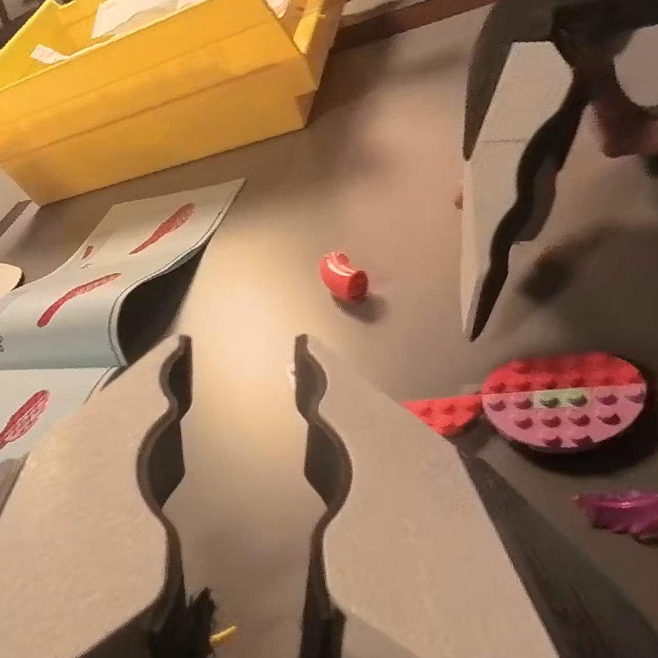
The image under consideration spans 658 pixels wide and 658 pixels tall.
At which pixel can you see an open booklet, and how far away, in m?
(81, 308), 0.311 m

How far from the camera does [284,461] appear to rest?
225 mm

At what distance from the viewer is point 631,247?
0.26 m

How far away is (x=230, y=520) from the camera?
21.0 centimetres

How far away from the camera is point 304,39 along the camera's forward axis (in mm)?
423

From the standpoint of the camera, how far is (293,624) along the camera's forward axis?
0.17 m

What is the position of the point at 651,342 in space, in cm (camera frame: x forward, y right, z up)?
(21.9, 10.7, -0.7)

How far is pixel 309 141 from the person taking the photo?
1.416 feet

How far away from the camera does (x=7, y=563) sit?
0.07 meters

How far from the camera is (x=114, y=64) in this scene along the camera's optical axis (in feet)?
1.36
